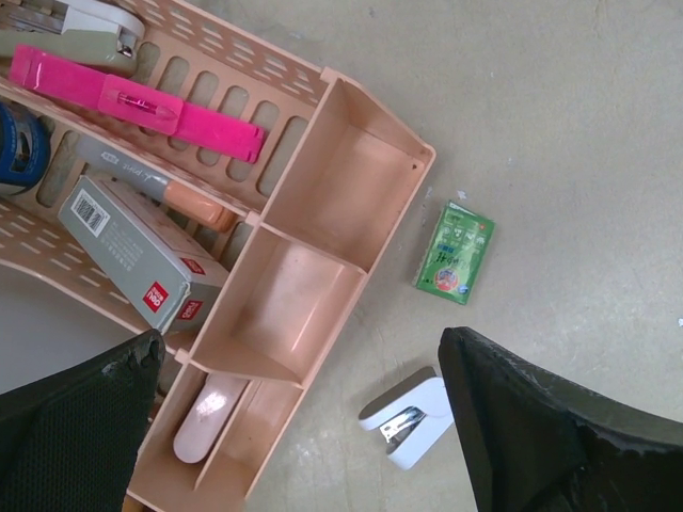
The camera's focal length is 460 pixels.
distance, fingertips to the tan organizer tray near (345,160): 185mm
